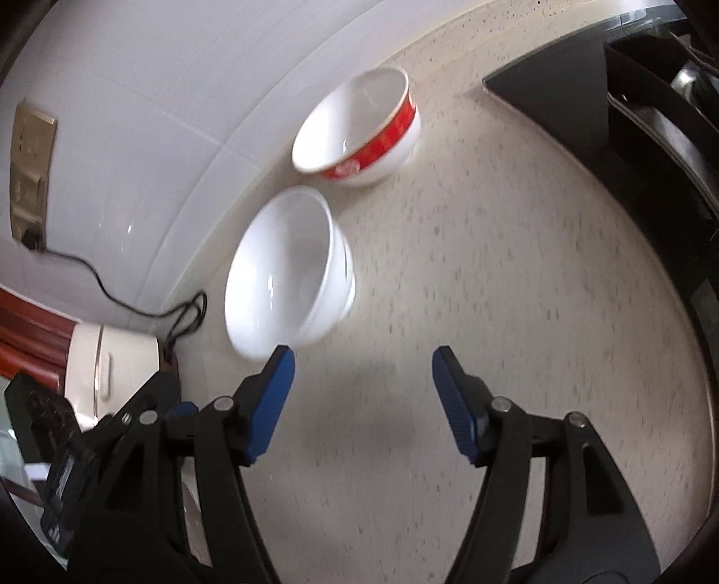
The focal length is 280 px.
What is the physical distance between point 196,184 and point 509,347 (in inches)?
13.99

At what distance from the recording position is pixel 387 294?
190 mm

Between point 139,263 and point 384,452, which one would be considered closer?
point 384,452

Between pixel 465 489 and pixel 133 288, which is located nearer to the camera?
pixel 465 489

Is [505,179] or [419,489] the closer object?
[419,489]

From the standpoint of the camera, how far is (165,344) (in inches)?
16.39

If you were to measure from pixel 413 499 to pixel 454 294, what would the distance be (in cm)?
13.1

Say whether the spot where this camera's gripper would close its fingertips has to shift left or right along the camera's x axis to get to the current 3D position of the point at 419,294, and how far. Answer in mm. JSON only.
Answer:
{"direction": "right", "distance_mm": 35}

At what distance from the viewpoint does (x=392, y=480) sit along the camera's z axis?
14.3 cm

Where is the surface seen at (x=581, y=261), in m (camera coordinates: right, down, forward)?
(0.119, -0.014, 0.116)

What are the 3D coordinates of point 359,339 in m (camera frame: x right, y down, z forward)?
(-0.003, 0.037, 0.193)

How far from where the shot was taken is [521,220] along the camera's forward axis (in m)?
0.145

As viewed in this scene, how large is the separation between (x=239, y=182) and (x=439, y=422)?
12.50 inches

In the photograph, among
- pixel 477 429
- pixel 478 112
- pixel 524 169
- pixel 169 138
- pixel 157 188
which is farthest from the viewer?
pixel 157 188

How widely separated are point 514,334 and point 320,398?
0.145 meters

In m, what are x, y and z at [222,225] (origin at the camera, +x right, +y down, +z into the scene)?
(-0.190, -0.083, 0.331)

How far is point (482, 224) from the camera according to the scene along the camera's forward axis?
160 mm

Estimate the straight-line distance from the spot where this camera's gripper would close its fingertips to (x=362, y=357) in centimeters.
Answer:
5.9

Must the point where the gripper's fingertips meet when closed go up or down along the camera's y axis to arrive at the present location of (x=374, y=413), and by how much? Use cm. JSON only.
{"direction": "down", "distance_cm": 4.5}

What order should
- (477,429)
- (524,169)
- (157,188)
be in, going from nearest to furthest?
1. (477,429)
2. (524,169)
3. (157,188)

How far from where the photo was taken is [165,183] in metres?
0.262

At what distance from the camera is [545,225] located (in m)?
0.135

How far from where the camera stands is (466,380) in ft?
0.278

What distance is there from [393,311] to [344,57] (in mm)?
242

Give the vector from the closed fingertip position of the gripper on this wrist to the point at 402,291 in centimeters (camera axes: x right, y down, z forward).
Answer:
(2.5, -3.4, 5.3)

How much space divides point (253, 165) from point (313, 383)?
0.244 m

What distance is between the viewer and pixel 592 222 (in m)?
0.115
